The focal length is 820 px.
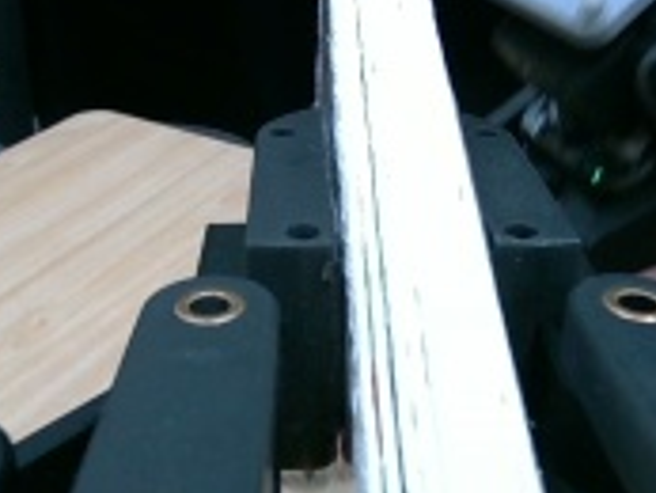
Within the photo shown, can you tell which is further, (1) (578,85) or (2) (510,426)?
(1) (578,85)

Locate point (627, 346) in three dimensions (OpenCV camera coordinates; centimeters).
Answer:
(2.5, 0.8, 7.1)

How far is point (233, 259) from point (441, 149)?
2.6 cm

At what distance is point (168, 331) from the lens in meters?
0.07

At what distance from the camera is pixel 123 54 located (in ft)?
4.21

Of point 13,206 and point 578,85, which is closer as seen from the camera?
point 578,85

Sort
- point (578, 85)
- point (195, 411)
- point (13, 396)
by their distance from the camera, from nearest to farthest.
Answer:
1. point (195, 411)
2. point (578, 85)
3. point (13, 396)

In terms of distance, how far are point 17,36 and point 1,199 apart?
0.92 metres

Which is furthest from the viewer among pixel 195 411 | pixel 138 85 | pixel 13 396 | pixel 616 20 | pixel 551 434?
pixel 138 85

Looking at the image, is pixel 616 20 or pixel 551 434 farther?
pixel 616 20

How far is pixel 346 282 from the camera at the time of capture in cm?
8.4

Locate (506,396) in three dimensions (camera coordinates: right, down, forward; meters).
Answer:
(0.015, 0.012, 0.069)

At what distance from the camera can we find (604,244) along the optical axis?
218 millimetres

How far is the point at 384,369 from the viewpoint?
7.2cm

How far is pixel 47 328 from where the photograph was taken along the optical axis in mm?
445

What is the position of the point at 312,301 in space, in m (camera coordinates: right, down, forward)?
(-0.002, 0.005, 0.084)

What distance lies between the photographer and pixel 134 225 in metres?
0.54

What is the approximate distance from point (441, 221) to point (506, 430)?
23 millimetres

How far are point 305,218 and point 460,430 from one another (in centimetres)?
3.0

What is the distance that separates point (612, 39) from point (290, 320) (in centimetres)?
14.3

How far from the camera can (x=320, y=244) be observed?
8.2 cm

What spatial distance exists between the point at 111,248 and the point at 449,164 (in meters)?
0.45

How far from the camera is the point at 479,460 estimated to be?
0.07 metres
